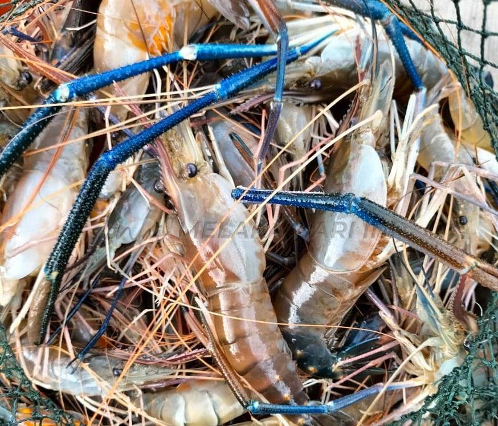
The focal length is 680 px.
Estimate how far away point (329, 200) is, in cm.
31.8
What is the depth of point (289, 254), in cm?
40.2
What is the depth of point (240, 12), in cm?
35.3
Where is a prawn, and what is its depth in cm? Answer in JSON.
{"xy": [331, 248], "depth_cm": 36.1}
